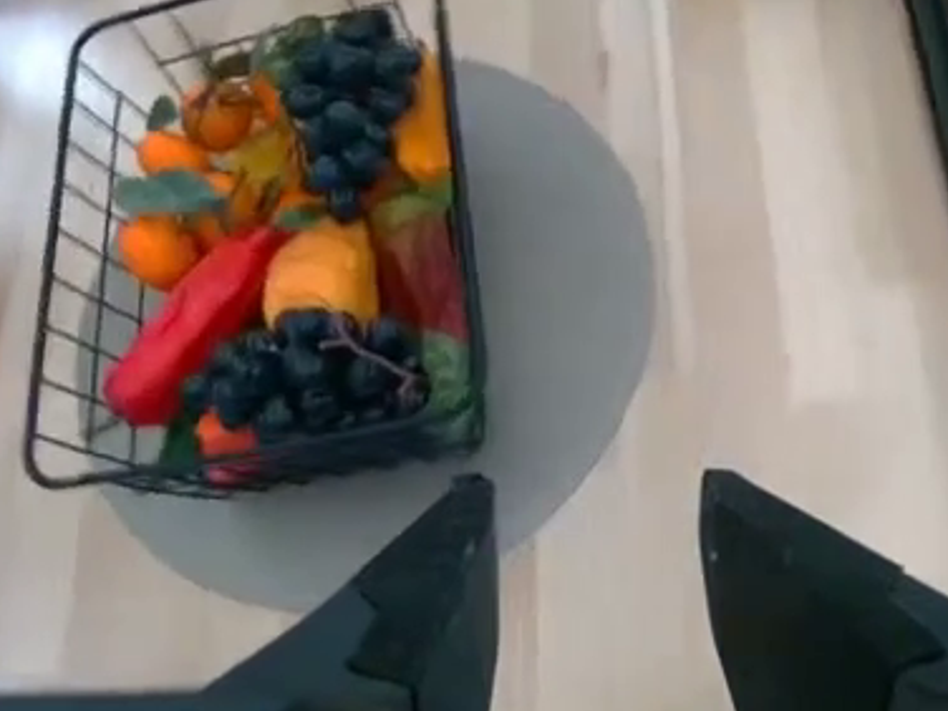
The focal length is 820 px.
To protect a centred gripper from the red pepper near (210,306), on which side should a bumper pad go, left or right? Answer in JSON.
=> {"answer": "left"}
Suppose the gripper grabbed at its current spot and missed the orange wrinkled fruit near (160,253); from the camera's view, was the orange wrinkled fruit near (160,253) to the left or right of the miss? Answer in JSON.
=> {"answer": "left"}
